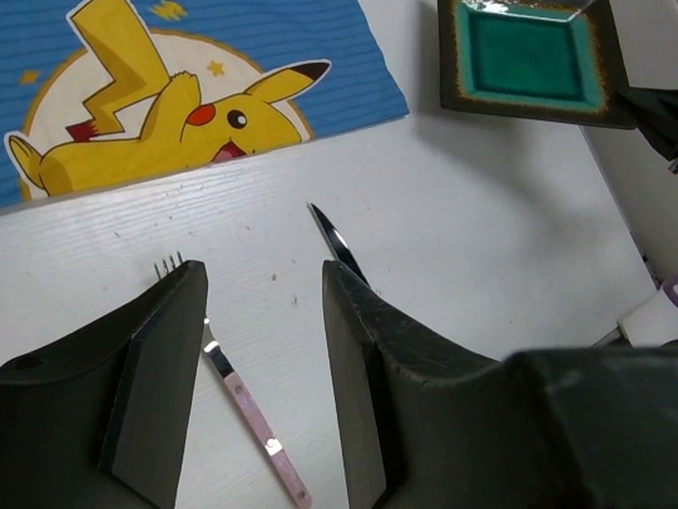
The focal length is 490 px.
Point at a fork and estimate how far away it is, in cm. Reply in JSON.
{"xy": [242, 396], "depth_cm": 36.2}
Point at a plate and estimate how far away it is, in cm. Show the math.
Position in the image: (529, 50)
Edges: (440, 43), (622, 60)
Span in the image = √((622 − 440)² + (60 − 43)²) = 183 px
Real span ≈ 20.1 cm
Depth = focal length × real span ÷ span in the image = 490 × 20.1 ÷ 183 = 53.8 cm
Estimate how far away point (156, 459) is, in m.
0.09
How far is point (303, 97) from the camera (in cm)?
48.1
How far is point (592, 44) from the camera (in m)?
0.55
